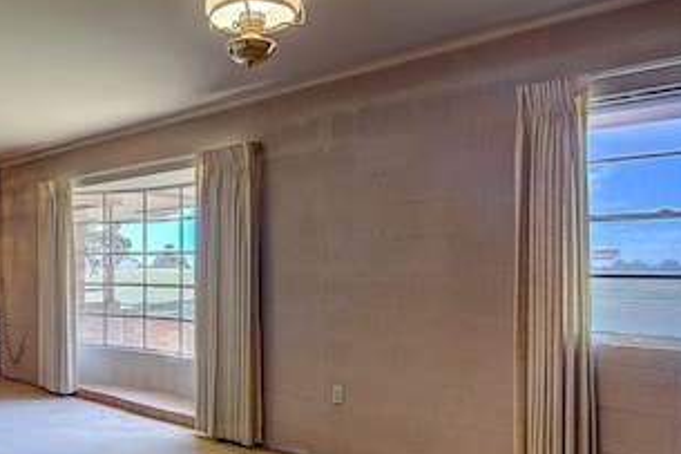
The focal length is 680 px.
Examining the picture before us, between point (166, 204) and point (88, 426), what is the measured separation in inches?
97.4

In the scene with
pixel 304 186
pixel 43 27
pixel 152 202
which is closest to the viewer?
pixel 43 27

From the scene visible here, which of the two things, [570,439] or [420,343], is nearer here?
[570,439]

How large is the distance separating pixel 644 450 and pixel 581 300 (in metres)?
0.72

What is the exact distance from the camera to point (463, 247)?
13.0 feet

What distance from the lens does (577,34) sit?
12.1 ft

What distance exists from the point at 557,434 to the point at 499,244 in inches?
39.1

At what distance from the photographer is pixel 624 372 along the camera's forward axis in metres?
3.47

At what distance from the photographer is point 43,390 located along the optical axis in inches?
257

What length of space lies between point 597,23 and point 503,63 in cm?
46

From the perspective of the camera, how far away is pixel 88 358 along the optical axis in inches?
277

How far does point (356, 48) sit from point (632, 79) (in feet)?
4.48

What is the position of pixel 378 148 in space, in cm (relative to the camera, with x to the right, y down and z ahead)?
(20, -47, 436)

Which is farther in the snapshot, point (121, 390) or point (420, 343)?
point (121, 390)

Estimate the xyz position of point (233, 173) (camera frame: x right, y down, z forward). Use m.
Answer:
(-0.81, -0.39, 5.00)

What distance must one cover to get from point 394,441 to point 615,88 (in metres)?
2.23

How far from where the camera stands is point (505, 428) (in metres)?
3.76

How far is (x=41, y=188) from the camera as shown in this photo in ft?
21.5

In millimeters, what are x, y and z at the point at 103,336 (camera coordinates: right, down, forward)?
(-2618, 1212, 7072)

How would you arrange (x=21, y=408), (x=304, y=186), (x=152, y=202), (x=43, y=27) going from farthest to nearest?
(x=152, y=202) → (x=21, y=408) → (x=304, y=186) → (x=43, y=27)

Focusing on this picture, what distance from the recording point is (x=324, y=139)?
4.62 meters

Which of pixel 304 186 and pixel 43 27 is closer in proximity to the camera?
pixel 43 27

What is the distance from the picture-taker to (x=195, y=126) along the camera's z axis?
5.36 m
